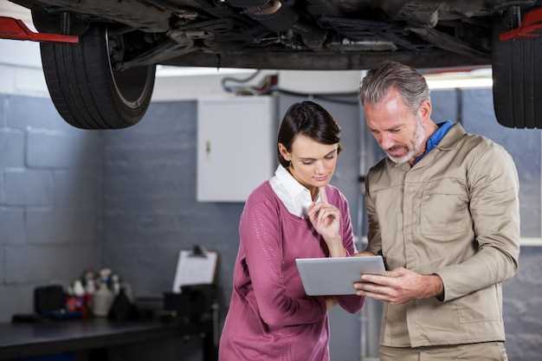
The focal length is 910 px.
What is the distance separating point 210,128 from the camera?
20.2 feet

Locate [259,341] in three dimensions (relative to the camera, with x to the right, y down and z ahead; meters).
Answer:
(-0.04, 0.49, 2.77)

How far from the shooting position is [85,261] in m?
6.44

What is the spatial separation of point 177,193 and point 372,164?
4.82 ft

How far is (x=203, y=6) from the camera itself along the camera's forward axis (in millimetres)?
2812

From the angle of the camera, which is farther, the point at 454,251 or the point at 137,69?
the point at 137,69

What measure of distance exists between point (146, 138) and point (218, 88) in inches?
25.6

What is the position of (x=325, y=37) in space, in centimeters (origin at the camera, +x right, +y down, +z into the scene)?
(19, -51, 326)

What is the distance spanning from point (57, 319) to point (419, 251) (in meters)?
3.78

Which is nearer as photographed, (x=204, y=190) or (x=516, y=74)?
(x=516, y=74)

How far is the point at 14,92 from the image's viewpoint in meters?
5.77

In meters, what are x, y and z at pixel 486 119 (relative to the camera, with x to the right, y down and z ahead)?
(1.29, -0.36, 5.43)

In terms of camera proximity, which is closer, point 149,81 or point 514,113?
point 514,113

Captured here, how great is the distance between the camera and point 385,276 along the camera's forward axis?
7.84 feet

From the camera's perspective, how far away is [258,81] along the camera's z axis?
6172 millimetres

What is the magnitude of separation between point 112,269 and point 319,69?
3.33 meters

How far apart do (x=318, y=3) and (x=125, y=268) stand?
13.4ft

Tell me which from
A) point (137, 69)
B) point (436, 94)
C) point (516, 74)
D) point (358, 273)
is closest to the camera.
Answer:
point (358, 273)

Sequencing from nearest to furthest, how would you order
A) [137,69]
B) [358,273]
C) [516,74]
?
[358,273]
[516,74]
[137,69]

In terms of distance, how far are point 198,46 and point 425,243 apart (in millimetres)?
1319

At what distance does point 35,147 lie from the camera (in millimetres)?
5930

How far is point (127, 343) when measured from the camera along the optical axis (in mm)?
5414

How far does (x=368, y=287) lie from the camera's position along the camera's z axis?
8.02ft
